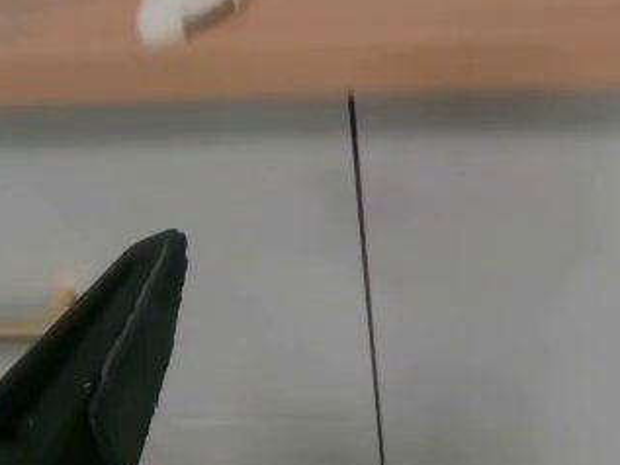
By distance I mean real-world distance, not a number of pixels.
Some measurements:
**Report the point-to-point distance between the spot at (466,198) and the spot at (241,133).**
0.103 metres

**What's the distance between the spot at (617,198) and the spot at (464,340)?**
0.121 metres

**Give me the range from the camera to the spot at (587,399).**
0.388 metres

**How far apart, point to point, are the spot at (505,235) and the spot at (18,59)?**
0.215 metres

